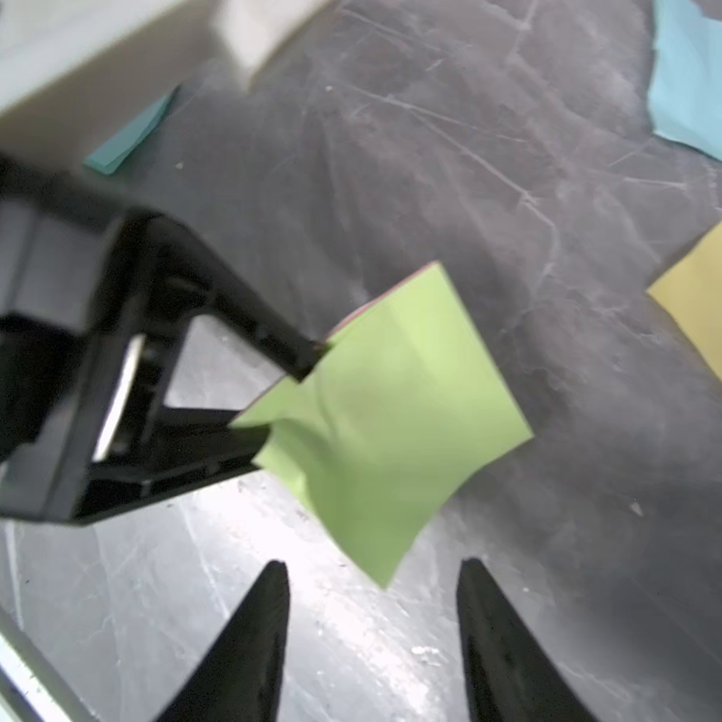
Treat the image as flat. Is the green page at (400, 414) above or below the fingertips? above
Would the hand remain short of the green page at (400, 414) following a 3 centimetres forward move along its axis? yes
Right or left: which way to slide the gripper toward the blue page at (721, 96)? right
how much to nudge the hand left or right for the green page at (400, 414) right: 13 millimetres
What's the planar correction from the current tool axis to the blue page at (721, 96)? right: 180 millimetres, up: 105 millimetres
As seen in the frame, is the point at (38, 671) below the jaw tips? yes
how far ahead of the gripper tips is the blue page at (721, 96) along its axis 173 millimetres
